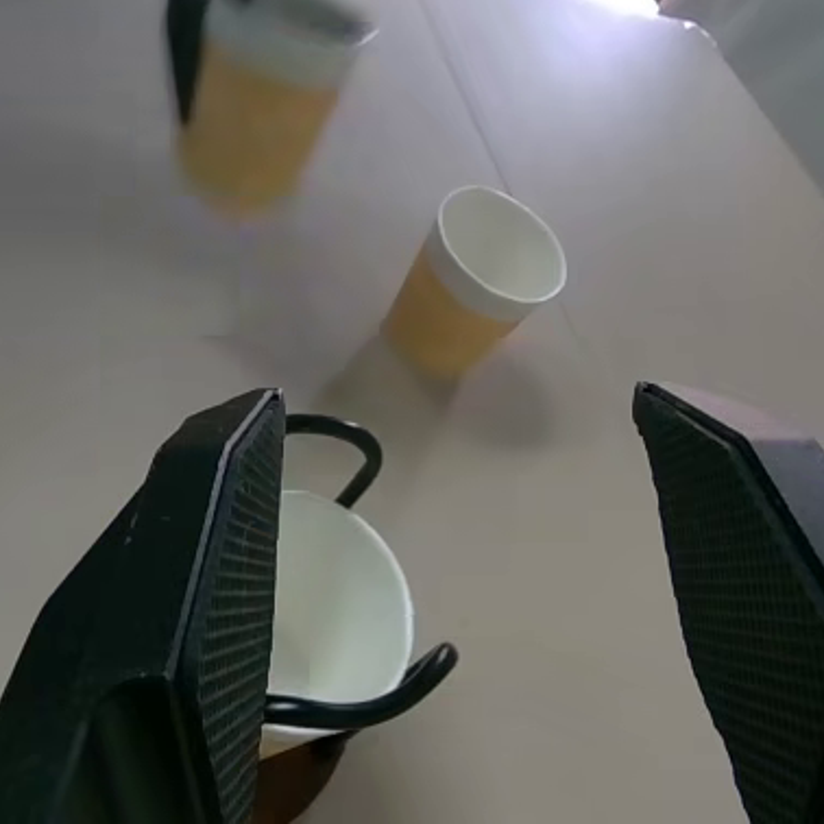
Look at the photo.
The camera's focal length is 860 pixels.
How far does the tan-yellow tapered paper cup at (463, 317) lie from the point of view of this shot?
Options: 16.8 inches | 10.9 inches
16.8 inches
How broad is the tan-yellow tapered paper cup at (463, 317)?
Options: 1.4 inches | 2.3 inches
2.3 inches
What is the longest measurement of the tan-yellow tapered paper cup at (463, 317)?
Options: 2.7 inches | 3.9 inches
3.9 inches
